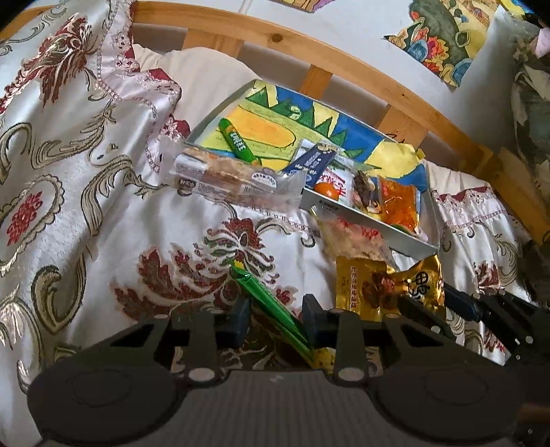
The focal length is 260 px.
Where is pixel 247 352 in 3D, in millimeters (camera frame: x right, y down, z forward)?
(-20, 78, 161)

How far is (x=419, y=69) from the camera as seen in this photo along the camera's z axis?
43.1 centimetres

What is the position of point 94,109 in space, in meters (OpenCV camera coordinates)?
(-0.224, -0.158, 0.222)

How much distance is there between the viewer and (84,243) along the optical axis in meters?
0.14

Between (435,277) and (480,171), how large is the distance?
0.58 metres

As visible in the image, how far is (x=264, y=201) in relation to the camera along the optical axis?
26.2 cm

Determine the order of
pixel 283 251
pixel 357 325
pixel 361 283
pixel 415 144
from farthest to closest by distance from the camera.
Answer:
pixel 415 144
pixel 283 251
pixel 361 283
pixel 357 325

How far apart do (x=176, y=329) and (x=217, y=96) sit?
366mm

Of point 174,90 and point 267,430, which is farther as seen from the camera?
point 174,90

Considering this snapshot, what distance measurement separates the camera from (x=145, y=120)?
0.736 ft

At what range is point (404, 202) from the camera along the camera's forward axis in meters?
0.33

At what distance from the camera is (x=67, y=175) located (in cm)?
14.5

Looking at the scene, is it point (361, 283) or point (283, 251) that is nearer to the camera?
point (361, 283)

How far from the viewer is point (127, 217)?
0.20 m

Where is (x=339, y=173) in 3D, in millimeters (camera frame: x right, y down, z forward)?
(90, -94, 351)

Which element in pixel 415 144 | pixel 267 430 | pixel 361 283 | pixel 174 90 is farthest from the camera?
pixel 415 144

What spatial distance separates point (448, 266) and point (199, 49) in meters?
0.54

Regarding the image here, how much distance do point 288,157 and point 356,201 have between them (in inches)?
4.47

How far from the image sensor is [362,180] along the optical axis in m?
0.35

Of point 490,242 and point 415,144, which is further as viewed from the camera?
point 415,144

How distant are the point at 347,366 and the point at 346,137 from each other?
0.44 m

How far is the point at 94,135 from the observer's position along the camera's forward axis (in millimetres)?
183

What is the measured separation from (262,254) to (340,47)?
0.49 metres
